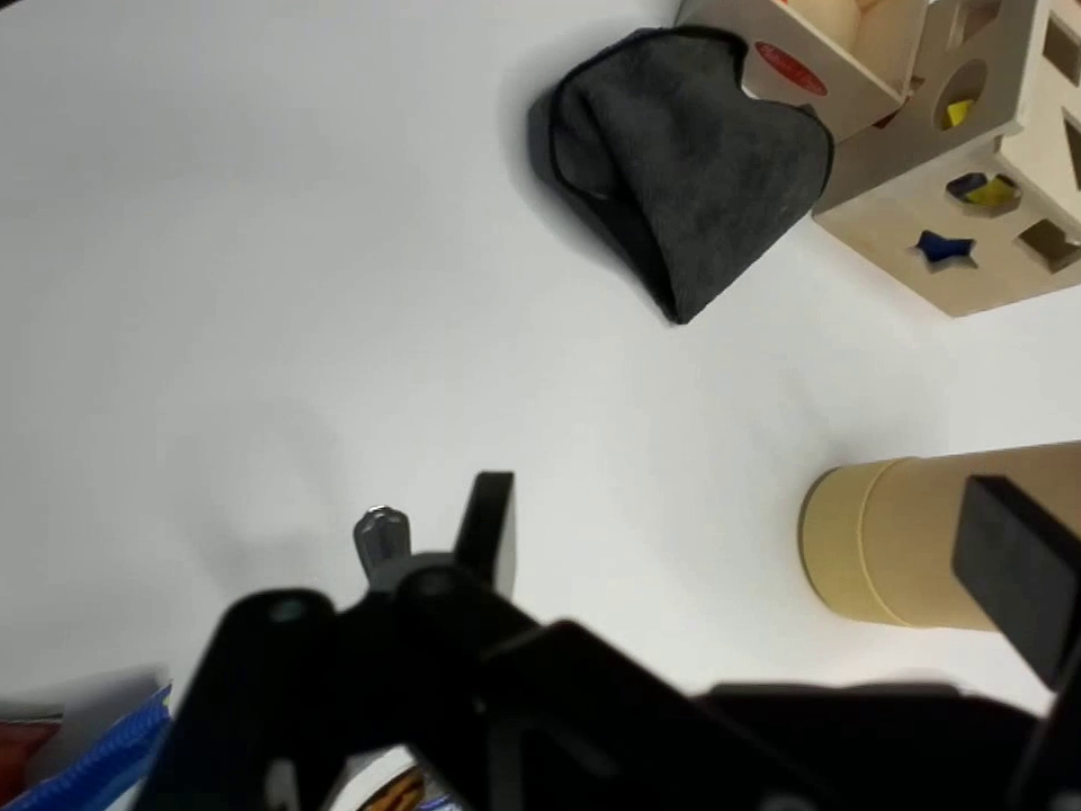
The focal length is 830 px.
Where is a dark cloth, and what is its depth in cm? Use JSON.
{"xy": [693, 165], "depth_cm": 42.0}
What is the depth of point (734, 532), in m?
0.454
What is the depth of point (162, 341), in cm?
33.3
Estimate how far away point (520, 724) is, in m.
0.092
